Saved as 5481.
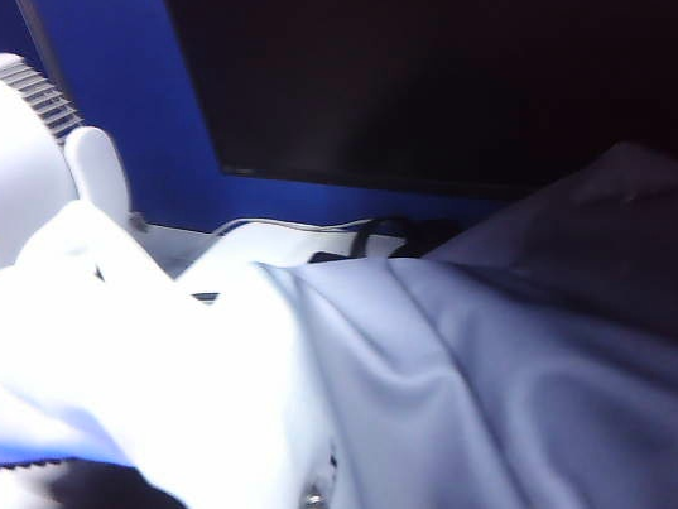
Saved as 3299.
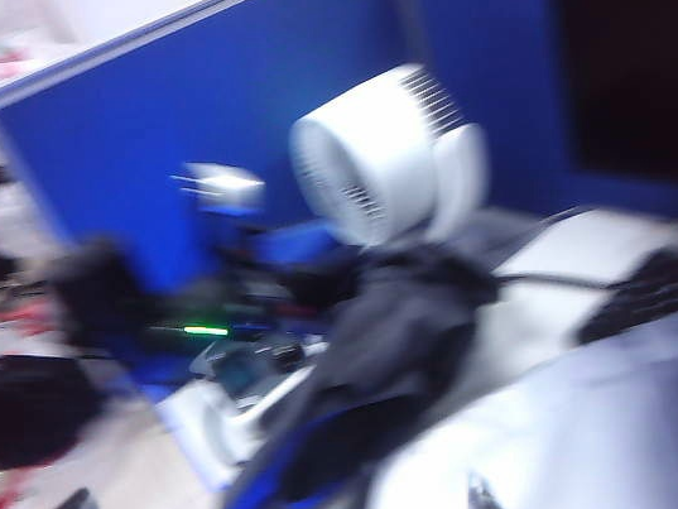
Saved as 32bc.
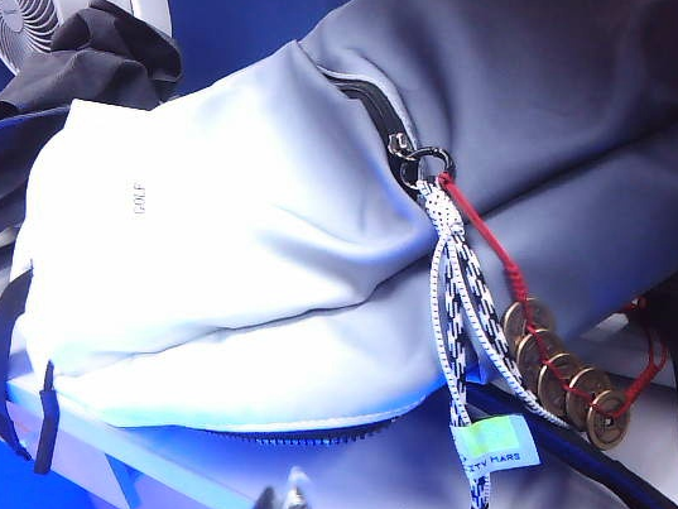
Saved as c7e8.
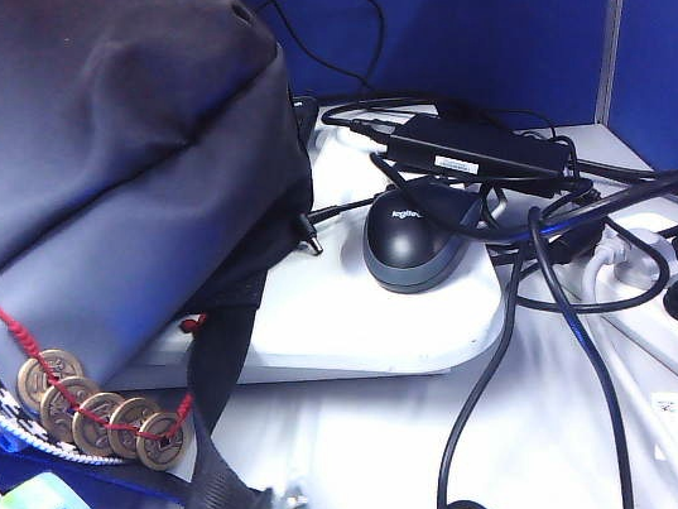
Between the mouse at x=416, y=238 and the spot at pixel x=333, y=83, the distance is 39.4 centimetres.
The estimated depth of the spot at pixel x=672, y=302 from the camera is 32.6 centimetres.
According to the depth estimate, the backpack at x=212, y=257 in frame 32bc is 28.4 centimetres from the camera.
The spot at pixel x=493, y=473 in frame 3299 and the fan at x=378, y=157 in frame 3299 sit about 38.7 centimetres from each other.
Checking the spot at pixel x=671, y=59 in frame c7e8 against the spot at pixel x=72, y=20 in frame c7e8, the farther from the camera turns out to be the spot at pixel x=671, y=59 in frame c7e8.
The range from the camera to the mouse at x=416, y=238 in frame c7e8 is 30.8 centimetres.
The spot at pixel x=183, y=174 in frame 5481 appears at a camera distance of 76.0 centimetres.
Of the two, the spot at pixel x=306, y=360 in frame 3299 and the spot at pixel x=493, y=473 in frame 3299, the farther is the spot at pixel x=306, y=360 in frame 3299.
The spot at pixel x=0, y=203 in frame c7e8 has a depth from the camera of 23.6 centimetres.
